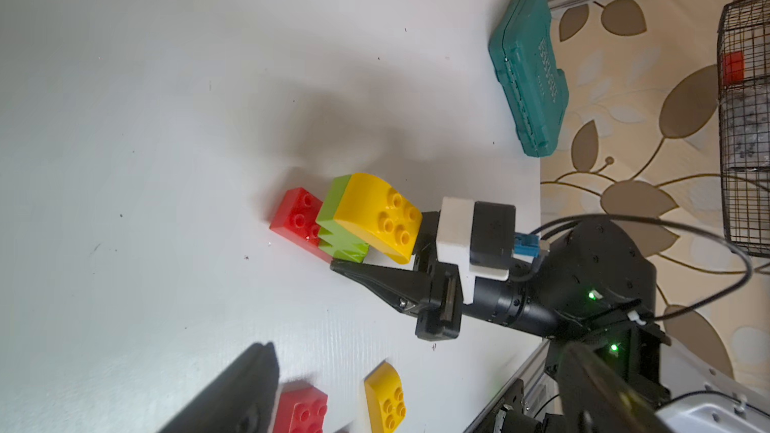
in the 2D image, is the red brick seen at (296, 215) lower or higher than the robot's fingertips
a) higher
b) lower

a

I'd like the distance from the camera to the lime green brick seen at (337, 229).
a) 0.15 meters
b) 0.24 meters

b

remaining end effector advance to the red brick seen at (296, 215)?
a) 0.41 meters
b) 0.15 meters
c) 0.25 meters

b

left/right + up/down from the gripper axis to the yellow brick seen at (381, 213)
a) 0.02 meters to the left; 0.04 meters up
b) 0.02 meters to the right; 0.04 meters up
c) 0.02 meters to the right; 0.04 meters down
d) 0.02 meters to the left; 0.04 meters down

d

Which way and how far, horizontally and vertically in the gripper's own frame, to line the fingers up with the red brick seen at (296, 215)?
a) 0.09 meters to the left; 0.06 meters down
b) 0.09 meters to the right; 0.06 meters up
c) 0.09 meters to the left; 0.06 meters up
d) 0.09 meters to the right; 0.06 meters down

a

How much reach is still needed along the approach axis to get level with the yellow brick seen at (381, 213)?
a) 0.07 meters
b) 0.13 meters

b

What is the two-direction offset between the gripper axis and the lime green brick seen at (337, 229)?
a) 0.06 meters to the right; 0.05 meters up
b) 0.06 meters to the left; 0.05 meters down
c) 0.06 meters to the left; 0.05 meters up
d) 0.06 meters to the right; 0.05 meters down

b

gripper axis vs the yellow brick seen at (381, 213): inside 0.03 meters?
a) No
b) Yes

a

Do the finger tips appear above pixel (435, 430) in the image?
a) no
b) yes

b

